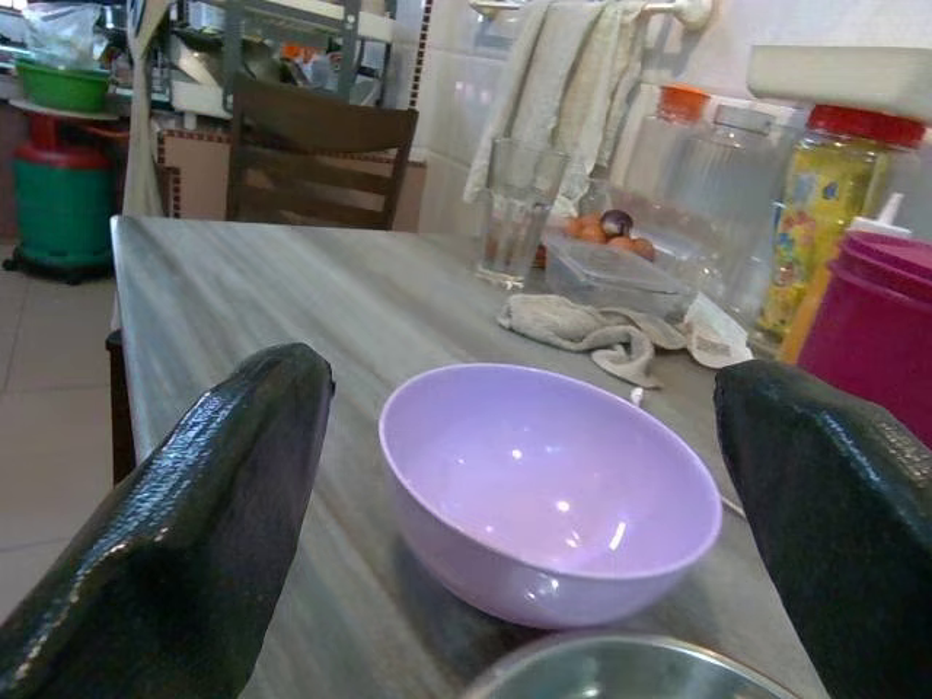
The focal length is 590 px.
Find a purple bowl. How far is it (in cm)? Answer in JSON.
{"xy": [546, 488], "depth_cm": 27.8}
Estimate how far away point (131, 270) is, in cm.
46.9
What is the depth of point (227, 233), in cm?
60.7
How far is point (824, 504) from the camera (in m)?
0.070
